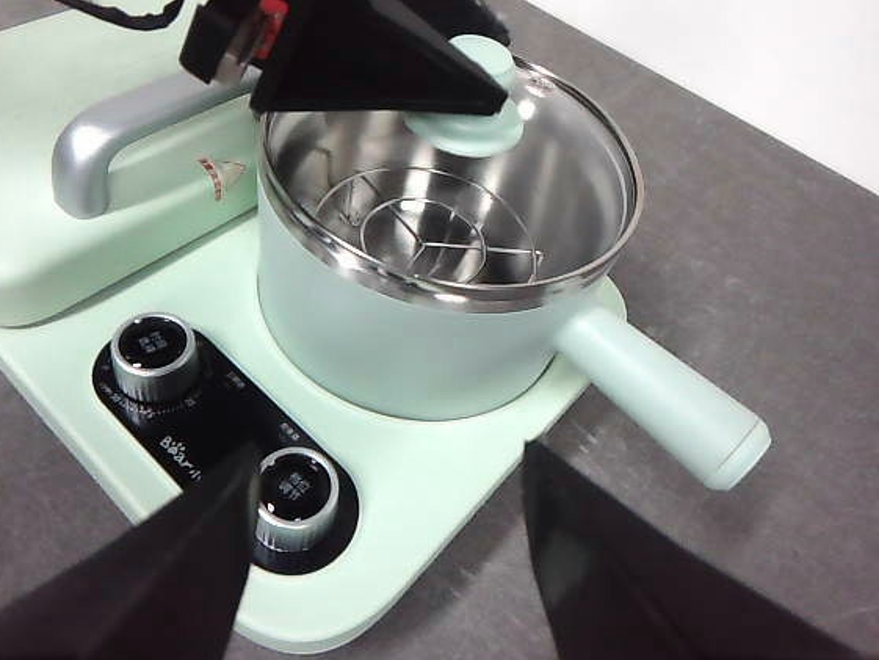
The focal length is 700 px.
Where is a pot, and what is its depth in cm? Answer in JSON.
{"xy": [437, 251], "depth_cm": 34.7}
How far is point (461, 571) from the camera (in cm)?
32.8
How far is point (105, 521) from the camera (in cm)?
31.7
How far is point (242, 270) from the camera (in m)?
0.349
